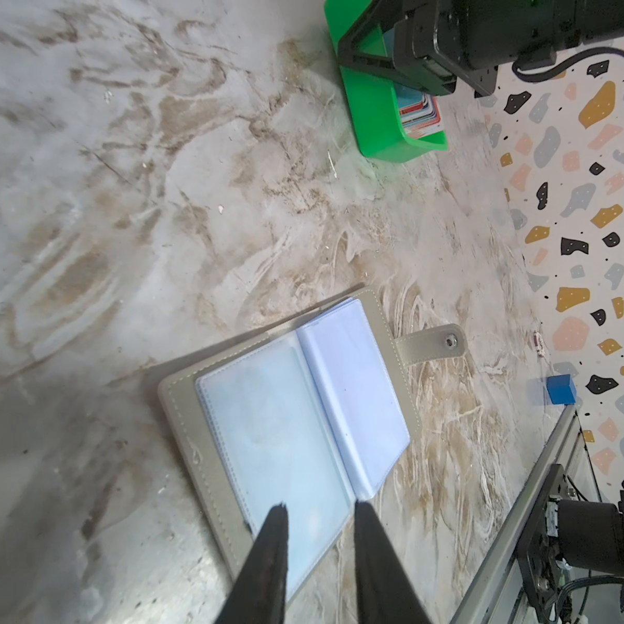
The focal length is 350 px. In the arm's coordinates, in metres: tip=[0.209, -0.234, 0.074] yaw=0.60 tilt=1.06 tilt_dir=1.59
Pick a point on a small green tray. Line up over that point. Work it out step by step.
Small green tray: pixel (384, 141)
Where the gripper would land: (208, 513)
Offset right in the image ≈ 0.107 m
Offset up in the image ≈ 0.234 m
Image right, in the arm's axes = (cos(yaw), sin(yaw)) = (cos(0.60), sin(0.60)) = (0.825, 0.565)
Image up, in the arm's axes = (-sin(yaw), cos(yaw)) = (-0.565, 0.825)
Move = offset right · image right + offset up · image up = 0.107 · (0.825, 0.565) + 0.234 · (-0.565, 0.825) = (-0.044, 0.254) m
Target = tip + move = (0.209, -0.234) + (-0.044, 0.254) = (0.165, 0.020) m
Distance to move = √((-0.044)² + 0.254²) = 0.258 m
Already lined up (within 0.02 m)? 0.258 ≥ 0.02, so no
